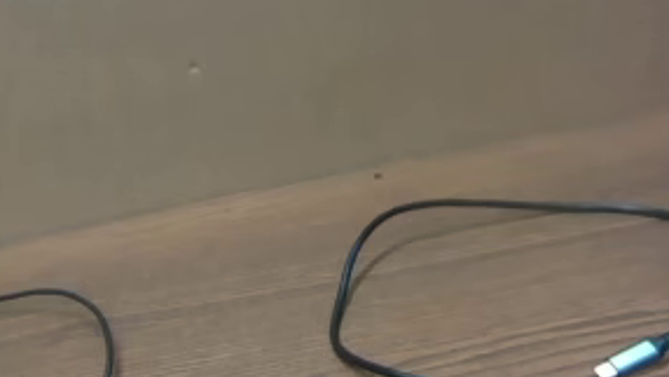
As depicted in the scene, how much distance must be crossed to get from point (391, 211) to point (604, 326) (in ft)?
0.590

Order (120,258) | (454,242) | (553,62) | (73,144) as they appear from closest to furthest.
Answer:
(454,242) → (120,258) → (73,144) → (553,62)

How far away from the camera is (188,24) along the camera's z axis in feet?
1.894

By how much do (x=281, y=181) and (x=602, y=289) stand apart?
0.899 ft

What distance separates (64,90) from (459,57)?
0.311 meters

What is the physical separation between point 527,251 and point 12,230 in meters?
0.402

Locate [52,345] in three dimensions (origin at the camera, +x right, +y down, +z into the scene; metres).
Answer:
(-0.178, 0.099, 0.455)

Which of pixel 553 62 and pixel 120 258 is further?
pixel 553 62

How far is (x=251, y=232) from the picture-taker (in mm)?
566

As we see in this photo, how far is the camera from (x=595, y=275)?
0.462 metres

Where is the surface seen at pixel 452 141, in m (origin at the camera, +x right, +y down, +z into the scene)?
(0.092, -0.037, 0.656)

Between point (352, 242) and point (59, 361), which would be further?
point (352, 242)

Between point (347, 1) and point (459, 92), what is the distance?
0.119 m

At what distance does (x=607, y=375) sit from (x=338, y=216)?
238mm

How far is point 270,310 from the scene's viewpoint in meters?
0.465

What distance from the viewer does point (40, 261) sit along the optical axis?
0.567 m

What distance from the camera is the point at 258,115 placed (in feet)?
2.013

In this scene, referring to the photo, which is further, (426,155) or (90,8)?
(426,155)

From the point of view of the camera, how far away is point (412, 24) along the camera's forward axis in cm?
61.4

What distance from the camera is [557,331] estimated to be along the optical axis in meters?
0.417

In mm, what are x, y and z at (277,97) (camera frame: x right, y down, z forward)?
(-48, -72, 612)

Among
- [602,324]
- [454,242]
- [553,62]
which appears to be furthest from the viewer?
[553,62]

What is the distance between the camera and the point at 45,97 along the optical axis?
57.4 centimetres
